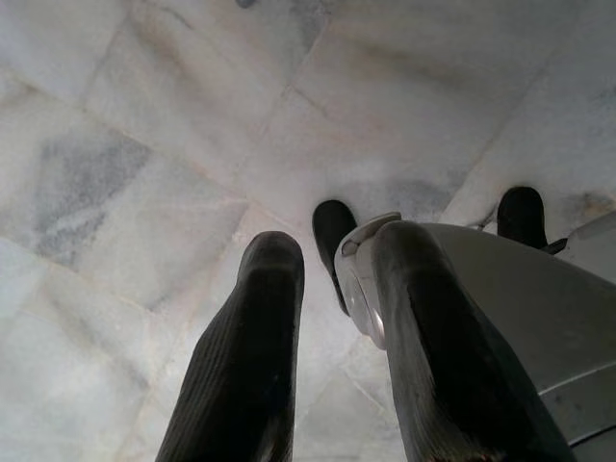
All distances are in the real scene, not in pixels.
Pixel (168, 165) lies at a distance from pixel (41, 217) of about 0.230 m.
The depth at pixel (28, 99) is 0.625 m.
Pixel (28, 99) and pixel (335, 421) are 0.727 m apart.
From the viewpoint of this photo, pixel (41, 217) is 0.639 m away.
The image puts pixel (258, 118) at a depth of 0.619 m.
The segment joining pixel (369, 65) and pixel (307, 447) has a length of 0.639 m.
